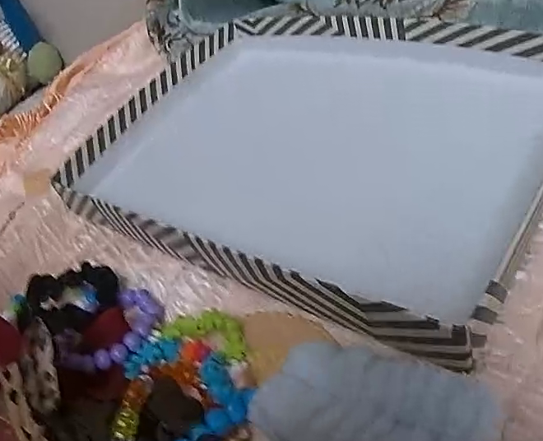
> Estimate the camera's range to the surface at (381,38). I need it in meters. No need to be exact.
~0.37 m
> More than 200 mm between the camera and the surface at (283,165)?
yes
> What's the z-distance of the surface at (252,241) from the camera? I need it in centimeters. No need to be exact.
~28 cm
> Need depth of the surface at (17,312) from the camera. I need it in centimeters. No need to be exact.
~28 cm
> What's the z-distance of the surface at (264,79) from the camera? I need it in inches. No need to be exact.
~16 in
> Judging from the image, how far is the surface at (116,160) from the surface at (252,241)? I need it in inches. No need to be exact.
~7 in
